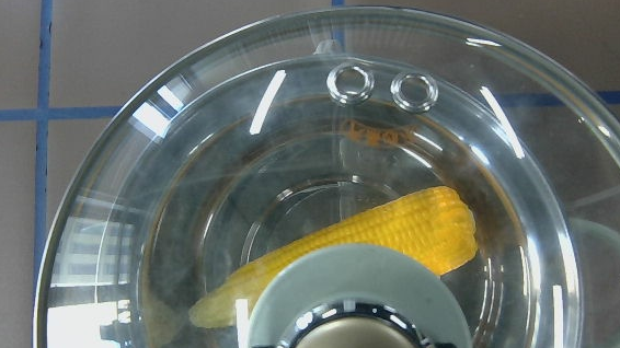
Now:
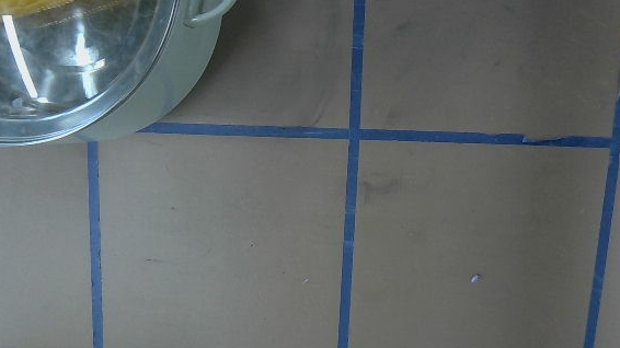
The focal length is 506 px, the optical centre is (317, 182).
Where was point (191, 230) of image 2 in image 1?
out of view
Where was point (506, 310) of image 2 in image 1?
out of view
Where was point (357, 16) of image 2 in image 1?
out of view
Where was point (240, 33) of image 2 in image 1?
hidden
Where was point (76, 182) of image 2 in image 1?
out of view
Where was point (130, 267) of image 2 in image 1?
out of view
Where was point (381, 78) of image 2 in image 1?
out of view
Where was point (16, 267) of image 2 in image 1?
out of view
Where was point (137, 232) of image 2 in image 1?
out of view
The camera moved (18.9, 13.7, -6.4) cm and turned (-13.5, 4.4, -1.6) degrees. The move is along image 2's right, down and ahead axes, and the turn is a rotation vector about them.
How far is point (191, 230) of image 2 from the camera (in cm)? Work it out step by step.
Same point in image 1: out of view, so can't triangulate
Depth ≈ 48.3 cm
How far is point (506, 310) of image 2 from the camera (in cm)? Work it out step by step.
Same point in image 1: out of view, so can't triangulate
Depth ≈ 48.5 cm
